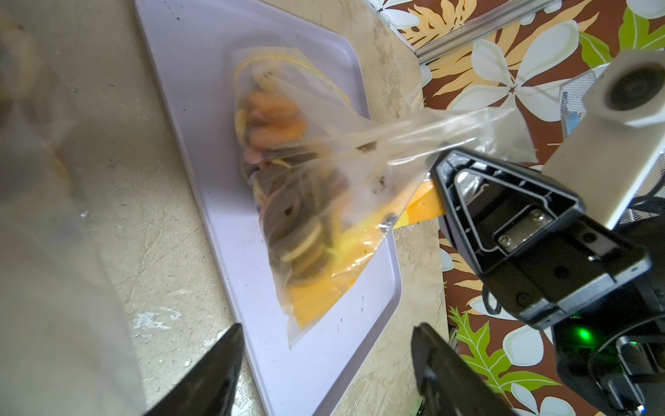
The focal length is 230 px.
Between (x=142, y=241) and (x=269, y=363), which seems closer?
(x=142, y=241)

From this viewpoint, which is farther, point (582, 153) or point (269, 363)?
point (269, 363)

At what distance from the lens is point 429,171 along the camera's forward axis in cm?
12.8

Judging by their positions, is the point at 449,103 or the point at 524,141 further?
the point at 449,103

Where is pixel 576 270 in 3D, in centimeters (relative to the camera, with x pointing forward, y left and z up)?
(12.4, -13.2, -3.2)

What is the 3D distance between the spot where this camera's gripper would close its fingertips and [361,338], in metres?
0.249

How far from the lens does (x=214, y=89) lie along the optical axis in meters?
0.184

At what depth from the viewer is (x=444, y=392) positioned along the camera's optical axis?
0.075 m

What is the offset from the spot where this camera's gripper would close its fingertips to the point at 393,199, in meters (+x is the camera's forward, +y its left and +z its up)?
(0.024, -0.032, 0.053)

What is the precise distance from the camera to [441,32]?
23.05 inches

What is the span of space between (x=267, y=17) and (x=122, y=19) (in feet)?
0.400

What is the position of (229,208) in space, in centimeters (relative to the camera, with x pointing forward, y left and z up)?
(18.7, 8.1, -0.2)

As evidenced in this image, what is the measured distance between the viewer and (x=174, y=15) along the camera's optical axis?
166 mm

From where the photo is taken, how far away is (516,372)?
590 millimetres

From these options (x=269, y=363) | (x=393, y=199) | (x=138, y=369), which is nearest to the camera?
(x=393, y=199)

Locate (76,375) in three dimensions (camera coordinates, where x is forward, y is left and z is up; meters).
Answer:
(0.121, 0.132, -0.083)

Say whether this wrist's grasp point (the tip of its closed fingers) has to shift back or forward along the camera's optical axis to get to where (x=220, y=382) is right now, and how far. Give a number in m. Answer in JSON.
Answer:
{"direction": "back", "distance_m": 0.021}

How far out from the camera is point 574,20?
47.6 cm

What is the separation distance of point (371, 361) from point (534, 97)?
62.2 cm

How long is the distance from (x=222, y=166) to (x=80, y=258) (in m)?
0.096

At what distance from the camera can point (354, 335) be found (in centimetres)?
30.0

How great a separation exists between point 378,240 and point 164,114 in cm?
16.3

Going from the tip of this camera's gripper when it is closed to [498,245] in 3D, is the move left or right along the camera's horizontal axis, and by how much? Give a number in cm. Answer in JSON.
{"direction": "right", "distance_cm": 10.2}

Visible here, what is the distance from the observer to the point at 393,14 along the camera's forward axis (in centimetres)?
50.0

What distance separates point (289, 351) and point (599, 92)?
0.284 metres

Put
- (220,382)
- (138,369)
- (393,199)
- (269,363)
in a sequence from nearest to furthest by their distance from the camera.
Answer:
1. (220,382)
2. (393,199)
3. (138,369)
4. (269,363)

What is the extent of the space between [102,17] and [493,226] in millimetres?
265
